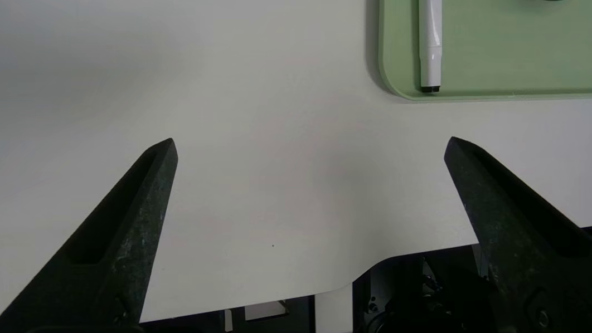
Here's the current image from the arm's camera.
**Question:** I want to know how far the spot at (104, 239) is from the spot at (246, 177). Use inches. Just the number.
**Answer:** 8.3

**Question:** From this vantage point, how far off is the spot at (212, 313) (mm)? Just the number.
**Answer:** 330

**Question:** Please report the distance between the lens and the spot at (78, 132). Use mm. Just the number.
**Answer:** 249

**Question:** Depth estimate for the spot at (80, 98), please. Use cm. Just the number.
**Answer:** 24.6

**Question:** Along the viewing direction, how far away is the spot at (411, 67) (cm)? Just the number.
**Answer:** 30.6

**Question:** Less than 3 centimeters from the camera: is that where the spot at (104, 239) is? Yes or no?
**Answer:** No.

